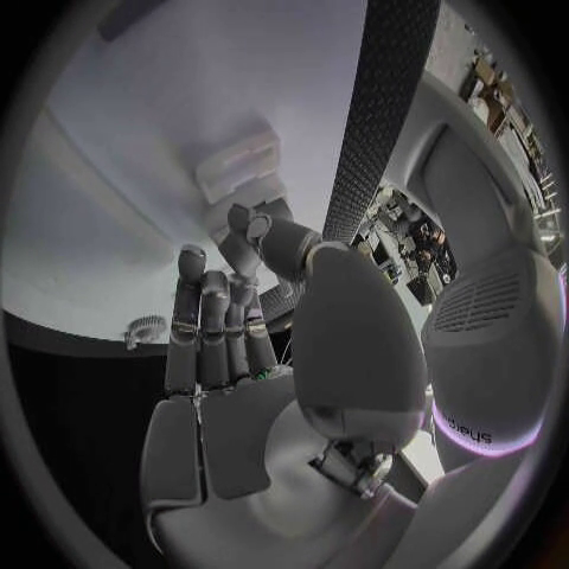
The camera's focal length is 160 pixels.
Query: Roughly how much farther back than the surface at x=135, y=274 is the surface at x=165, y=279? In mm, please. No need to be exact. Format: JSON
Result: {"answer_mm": 31}
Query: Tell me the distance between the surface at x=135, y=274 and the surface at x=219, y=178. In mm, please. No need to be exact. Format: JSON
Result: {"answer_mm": 114}
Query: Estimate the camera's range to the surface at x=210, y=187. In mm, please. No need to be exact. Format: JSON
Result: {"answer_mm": 100}
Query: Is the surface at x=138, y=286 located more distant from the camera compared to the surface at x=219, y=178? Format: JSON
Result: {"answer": true}
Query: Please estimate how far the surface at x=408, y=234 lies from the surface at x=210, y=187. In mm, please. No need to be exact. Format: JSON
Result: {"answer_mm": 2856}
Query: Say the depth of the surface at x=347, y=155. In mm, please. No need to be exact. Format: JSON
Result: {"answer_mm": 141}
